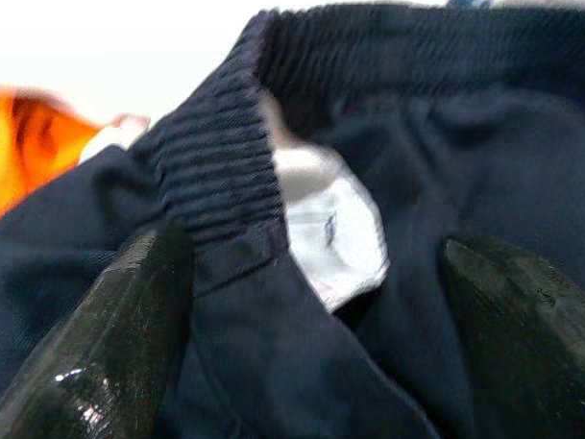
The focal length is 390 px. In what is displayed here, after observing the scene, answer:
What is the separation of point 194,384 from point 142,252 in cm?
3.7

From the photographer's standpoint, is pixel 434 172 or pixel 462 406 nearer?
pixel 462 406

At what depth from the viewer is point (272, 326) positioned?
0.094 m

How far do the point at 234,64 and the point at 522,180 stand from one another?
83mm

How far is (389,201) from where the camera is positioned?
11.1cm

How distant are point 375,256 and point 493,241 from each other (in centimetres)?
3.1

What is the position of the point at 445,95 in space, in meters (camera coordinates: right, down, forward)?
(0.044, -0.036, 0.112)

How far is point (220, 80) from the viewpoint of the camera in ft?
0.304

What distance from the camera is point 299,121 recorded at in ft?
0.356

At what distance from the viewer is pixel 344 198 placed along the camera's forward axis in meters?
0.111

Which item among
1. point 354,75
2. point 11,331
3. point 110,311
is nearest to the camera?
point 110,311

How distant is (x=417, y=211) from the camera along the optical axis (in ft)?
0.357

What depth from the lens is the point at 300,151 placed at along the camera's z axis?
0.352 feet

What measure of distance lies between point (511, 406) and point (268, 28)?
96mm

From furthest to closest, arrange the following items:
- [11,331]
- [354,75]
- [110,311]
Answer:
[354,75] > [11,331] > [110,311]

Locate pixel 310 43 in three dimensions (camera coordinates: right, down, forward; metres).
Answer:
(0.005, -0.045, 0.099)

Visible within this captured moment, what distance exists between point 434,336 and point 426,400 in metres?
0.015

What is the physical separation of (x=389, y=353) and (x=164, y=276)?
0.061 metres

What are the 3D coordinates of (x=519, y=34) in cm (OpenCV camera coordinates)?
(6.4, -5.2, 10.9)

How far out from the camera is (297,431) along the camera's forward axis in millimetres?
88

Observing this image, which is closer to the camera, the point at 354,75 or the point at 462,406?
the point at 462,406

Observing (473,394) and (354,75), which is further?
(354,75)

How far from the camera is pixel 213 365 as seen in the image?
94mm
